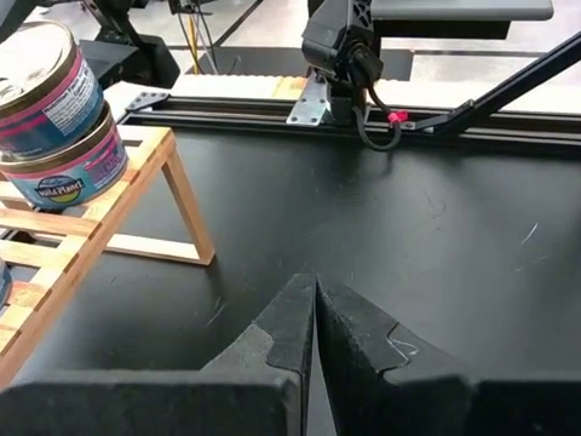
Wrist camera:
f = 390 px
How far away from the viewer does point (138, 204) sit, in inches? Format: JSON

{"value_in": 20.6}

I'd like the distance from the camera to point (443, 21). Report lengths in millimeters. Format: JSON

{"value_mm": 730}

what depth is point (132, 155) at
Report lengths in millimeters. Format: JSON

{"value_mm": 307}

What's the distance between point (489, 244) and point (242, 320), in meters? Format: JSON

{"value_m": 0.269}

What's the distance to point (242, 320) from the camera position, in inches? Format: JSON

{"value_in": 15.1}

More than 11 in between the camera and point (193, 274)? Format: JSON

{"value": true}

